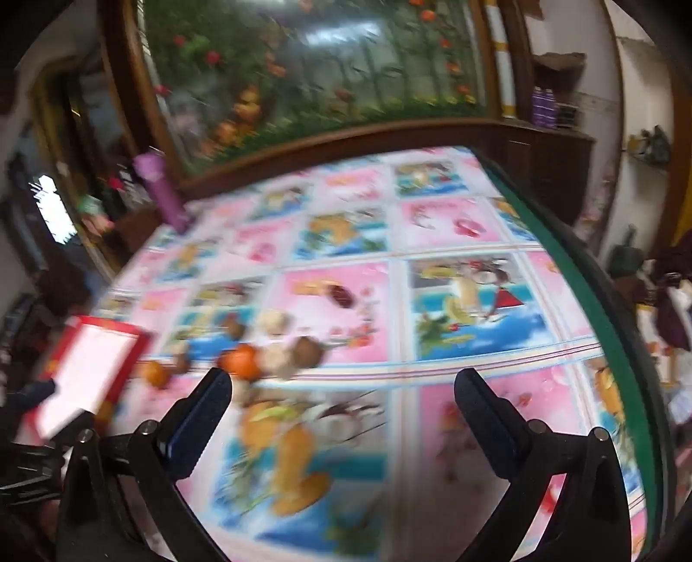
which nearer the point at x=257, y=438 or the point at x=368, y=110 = The point at x=257, y=438
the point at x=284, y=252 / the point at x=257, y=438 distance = 9.7 inches
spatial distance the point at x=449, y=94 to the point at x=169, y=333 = 56.5 inches
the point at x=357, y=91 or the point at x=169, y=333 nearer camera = The point at x=169, y=333
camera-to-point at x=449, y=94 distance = 37.9 inches
